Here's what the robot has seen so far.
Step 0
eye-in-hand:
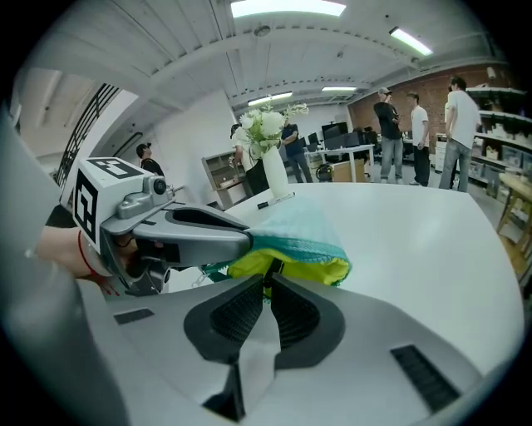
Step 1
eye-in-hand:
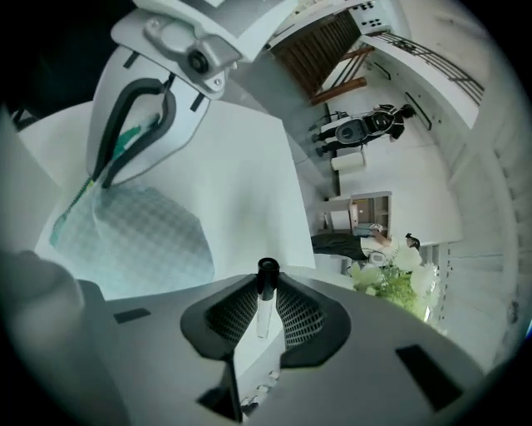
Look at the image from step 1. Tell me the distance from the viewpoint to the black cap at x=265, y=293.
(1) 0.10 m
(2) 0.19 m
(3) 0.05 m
(1) 0.10 m
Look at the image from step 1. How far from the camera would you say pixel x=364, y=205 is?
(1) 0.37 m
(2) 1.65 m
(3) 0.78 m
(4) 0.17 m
(2) 1.65 m
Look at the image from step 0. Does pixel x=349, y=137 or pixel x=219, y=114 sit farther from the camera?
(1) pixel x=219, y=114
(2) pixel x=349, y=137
(1) pixel x=219, y=114
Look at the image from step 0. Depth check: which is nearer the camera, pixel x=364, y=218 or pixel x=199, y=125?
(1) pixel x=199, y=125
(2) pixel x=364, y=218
(2) pixel x=364, y=218
